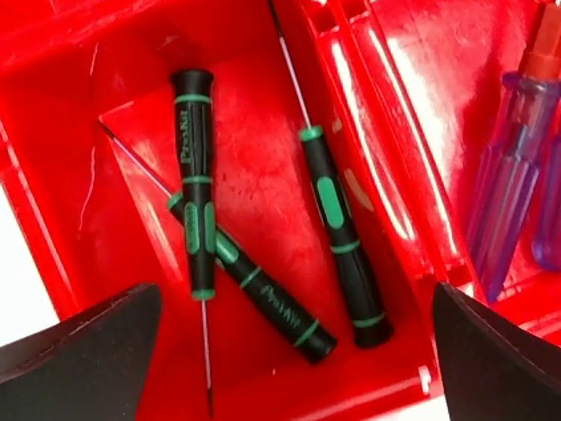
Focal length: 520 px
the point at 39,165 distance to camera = 18 cm
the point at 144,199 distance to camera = 25 cm
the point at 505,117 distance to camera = 19 cm
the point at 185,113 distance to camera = 23 cm
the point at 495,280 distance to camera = 20 cm
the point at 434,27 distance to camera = 23 cm
